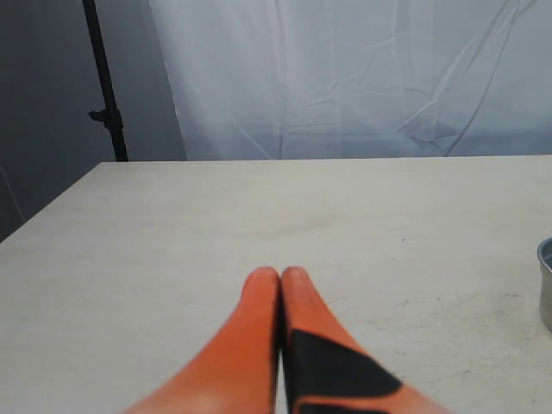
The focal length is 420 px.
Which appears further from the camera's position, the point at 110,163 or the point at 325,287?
the point at 110,163

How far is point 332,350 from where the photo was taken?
7.6cm

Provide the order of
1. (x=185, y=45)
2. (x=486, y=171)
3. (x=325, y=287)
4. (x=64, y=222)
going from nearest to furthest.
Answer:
(x=325, y=287)
(x=64, y=222)
(x=486, y=171)
(x=185, y=45)

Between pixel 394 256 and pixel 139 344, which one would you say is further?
pixel 394 256

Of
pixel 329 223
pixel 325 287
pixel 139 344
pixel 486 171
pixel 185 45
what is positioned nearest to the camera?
pixel 139 344

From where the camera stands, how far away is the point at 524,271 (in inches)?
16.64

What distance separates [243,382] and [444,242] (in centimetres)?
45.3

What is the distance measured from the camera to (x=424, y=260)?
1.472ft

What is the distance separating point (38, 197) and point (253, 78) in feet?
2.971

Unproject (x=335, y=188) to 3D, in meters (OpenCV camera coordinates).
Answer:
(0.086, 0.001, 0.609)

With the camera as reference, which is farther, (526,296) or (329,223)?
(329,223)

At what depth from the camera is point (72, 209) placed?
2.006 ft

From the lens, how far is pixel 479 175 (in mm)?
614

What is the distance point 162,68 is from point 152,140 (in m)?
0.143

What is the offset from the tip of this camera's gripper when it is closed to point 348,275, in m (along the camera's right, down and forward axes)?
(0.074, 0.058, 0.315)

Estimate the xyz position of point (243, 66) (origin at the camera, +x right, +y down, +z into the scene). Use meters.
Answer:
(-0.053, -0.205, 0.721)

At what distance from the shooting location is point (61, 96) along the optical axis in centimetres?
111.0

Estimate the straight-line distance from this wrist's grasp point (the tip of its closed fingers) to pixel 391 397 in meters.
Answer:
0.060

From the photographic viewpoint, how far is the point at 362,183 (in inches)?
24.28

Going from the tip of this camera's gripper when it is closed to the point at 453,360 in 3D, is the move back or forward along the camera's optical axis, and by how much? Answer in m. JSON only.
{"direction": "forward", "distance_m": 0.217}

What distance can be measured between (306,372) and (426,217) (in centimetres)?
48.7

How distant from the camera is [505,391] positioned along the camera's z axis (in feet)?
1.019

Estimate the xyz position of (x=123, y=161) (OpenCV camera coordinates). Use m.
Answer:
(-0.287, -0.050, 0.810)

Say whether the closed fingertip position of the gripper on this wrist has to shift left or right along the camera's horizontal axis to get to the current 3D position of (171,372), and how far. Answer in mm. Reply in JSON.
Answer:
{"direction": "left", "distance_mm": 86}

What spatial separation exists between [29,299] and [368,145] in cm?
56.2

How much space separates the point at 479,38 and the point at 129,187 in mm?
584

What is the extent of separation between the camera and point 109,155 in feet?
3.859
